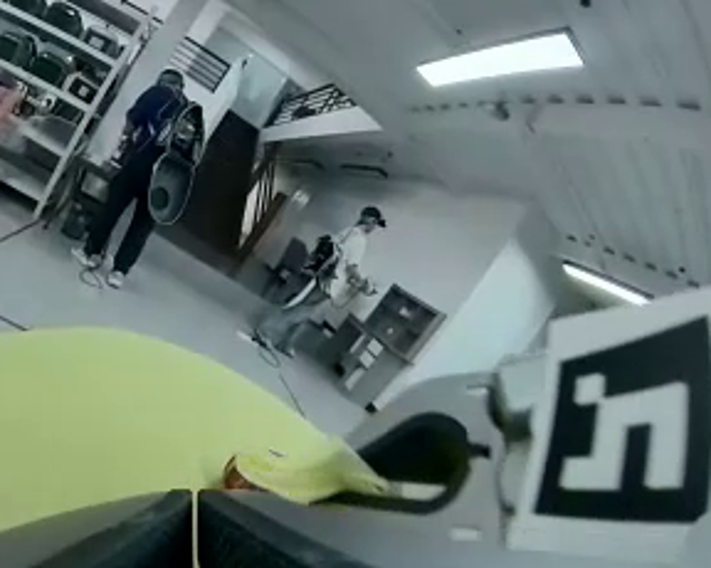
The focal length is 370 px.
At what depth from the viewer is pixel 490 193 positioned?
4.487 m

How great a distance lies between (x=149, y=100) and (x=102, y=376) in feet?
8.338

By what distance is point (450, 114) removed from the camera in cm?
356.7

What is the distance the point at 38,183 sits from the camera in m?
2.338

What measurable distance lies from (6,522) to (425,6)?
9.942 feet

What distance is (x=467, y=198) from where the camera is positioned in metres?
4.671

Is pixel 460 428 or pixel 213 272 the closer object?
pixel 460 428

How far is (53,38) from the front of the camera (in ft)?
6.590

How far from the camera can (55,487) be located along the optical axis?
5.98 inches

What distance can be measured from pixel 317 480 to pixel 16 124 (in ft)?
11.683

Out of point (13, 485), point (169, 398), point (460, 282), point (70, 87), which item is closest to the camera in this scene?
point (13, 485)

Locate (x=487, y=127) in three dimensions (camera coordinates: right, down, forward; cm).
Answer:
(117.0, -129.4, 327.8)

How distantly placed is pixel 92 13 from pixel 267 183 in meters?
3.666

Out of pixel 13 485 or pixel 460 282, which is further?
pixel 460 282

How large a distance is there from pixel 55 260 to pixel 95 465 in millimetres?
2400

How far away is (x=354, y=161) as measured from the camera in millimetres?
5820

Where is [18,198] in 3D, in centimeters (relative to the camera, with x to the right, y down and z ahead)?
(-271.1, -81.8, 221.8)

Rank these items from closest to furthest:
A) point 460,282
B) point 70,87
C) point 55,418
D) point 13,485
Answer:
1. point 13,485
2. point 55,418
3. point 70,87
4. point 460,282

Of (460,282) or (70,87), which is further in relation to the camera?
(460,282)

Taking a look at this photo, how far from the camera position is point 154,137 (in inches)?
84.23

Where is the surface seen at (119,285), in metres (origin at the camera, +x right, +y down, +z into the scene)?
(-1.639, -0.012, 2.278)

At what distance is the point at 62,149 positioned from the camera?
7.361 feet

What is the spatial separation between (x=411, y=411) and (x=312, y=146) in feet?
20.850
